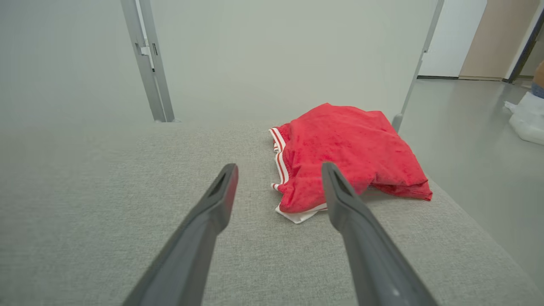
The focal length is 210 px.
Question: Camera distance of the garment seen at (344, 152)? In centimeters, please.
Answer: Approximately 26.3cm.

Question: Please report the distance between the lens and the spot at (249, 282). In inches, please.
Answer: I'd estimate 7.4in.

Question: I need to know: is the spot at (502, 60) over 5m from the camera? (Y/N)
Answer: N

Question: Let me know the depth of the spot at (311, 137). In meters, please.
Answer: Around 0.304m.

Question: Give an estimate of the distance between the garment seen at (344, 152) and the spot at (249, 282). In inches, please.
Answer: Looks like 7.0in.

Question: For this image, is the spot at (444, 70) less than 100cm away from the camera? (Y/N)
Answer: N

